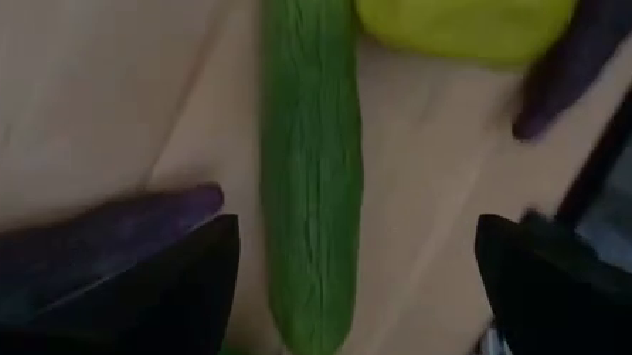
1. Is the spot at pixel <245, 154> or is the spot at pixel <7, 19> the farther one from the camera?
The spot at pixel <245, 154>.
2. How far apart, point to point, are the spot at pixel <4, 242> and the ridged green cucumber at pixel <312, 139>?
116 mm.
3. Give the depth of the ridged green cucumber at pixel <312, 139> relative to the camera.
163 mm.
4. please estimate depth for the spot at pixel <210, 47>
175 mm.
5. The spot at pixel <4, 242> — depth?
165 mm.
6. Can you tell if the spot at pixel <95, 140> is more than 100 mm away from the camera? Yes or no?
Yes.
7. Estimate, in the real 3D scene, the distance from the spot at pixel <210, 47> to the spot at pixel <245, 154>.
46 mm.
